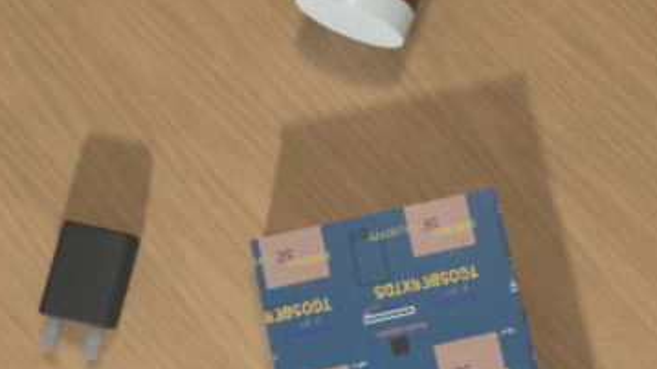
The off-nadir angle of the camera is 10 deg.
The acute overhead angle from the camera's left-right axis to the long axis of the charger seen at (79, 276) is 77 deg.
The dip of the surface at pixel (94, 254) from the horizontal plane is 0 deg.
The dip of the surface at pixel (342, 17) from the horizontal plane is 90 deg.
